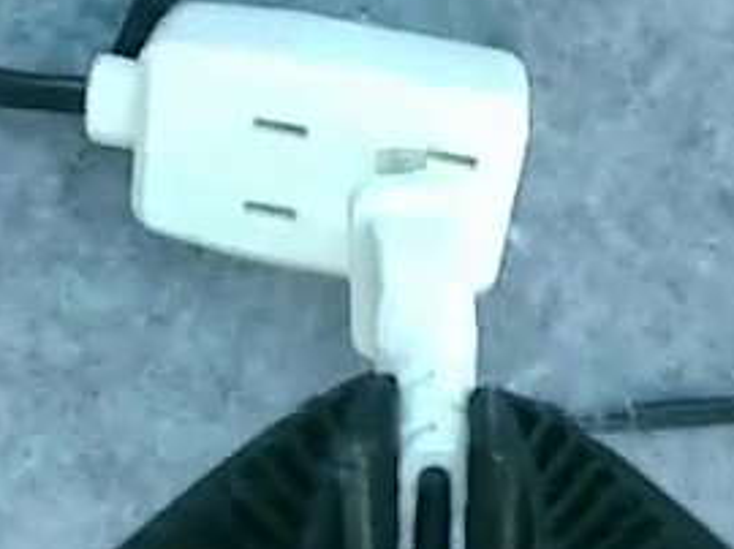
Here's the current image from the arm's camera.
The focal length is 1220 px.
Check which of point (x=629, y=523) and point (x=447, y=398) is farther from the camera. Answer in a sentence.
My answer is point (x=447, y=398).

How much distance separates the camera from the white outlet socket at pixel (x=316, y=156)? Tell me briefly.
Estimated at 15.9cm.

The white two-prong plug at pixel (x=414, y=281) vs point (x=593, y=267), which is nearer the lens? Answer in a sentence.
That would be the white two-prong plug at pixel (x=414, y=281).

How far away from the viewer does point (x=678, y=313) sit? Answer in a sentence.
Point (x=678, y=313) sits about 18.1cm away.

i need the depth for point (x=66, y=47)
Tell me briefly.
17.0cm, roughly.

